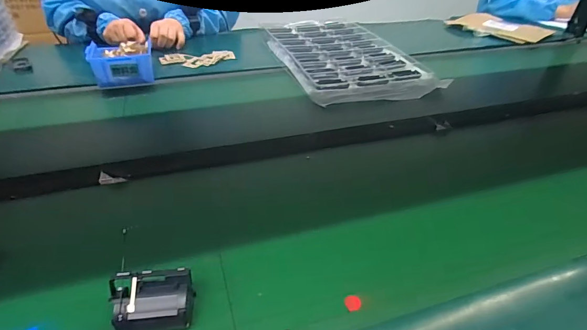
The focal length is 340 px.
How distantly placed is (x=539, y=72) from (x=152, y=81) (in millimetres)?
1258

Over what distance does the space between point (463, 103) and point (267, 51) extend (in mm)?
972

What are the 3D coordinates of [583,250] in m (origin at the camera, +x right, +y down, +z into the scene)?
(0.345, 0.102, 0.408)

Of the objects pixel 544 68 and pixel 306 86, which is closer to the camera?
pixel 306 86

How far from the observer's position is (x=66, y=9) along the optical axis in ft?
3.19

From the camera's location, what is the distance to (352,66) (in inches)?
31.66

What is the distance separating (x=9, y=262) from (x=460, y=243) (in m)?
0.54

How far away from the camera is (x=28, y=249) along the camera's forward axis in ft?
1.31

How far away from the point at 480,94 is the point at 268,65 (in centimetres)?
101.7

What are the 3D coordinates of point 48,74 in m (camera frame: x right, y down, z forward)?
(-0.719, -0.265, 1.005)

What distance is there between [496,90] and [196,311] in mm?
1429

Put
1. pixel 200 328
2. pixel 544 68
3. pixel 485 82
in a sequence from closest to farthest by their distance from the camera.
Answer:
pixel 200 328 → pixel 544 68 → pixel 485 82

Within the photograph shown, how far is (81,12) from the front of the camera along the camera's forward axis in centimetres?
92.4

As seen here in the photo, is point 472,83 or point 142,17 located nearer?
point 142,17

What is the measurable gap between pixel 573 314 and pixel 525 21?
132.5 cm

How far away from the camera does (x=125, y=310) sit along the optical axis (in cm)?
30.0

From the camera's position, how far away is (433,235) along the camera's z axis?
1.581 feet

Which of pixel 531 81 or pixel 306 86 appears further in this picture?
pixel 531 81

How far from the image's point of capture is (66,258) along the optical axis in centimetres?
42.8

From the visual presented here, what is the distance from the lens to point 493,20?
114.6 centimetres

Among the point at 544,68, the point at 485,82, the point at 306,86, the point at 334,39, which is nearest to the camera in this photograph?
the point at 306,86

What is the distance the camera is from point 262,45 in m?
0.98

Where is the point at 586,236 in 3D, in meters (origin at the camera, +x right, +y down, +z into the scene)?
(0.376, 0.092, 0.440)
